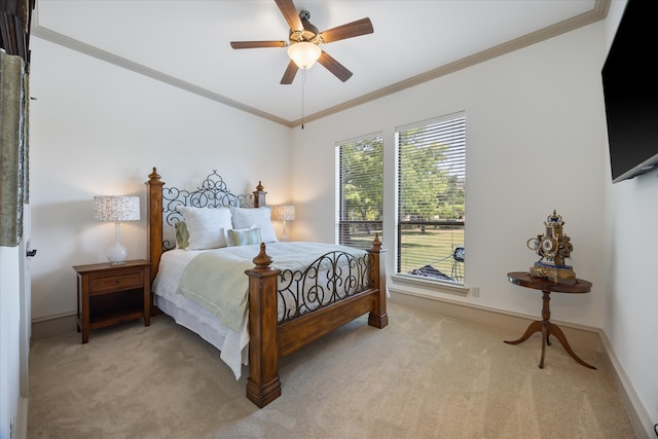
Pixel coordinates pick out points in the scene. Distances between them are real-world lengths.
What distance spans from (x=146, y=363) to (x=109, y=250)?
4.12 feet

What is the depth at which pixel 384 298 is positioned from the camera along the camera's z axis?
277 centimetres

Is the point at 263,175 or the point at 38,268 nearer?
the point at 38,268

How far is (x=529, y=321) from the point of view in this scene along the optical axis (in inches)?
99.2

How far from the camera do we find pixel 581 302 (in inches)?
91.0

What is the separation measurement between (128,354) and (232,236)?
53.2 inches

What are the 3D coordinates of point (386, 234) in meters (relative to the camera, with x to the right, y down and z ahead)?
(0.78, 0.21, 3.65)

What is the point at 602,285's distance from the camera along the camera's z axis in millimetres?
2234

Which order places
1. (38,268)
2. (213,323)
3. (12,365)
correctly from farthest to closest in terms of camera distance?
(38,268), (213,323), (12,365)

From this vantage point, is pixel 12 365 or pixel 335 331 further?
pixel 335 331

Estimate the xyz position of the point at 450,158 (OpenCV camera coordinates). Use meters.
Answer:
(1.41, -0.70, 3.10)

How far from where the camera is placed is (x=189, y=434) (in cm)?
140

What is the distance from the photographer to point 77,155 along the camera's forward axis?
268 centimetres

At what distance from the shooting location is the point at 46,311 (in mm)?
2508

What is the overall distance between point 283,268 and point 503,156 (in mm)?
2443

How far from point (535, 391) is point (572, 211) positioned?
1566 mm

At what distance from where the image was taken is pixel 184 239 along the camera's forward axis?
120 inches

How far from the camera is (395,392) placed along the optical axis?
68.1 inches

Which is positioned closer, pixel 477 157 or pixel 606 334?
pixel 606 334

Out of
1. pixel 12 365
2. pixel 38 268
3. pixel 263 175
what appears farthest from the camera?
pixel 263 175

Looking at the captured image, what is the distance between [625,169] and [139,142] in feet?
13.6

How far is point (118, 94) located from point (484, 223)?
165 inches

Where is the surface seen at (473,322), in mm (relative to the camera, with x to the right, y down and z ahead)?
(1525, 1085, 2836)
